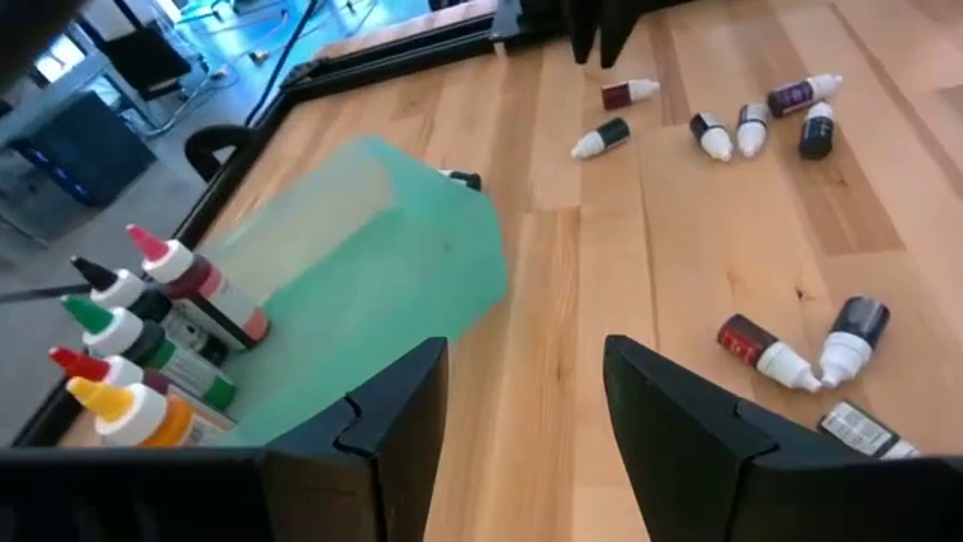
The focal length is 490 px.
Input: how wide is the red-labelled bottle located at (x=215, y=303), more than 50 mm?
Output: no
Input: how long is the red-labelled bottle located at (x=215, y=303) actually, not in the image
Output: 116 mm
Input: The small dark bottle located at (x=820, y=125) vs the orange bottle located at (x=145, y=420), which is nearer the lens?
Output: the orange bottle
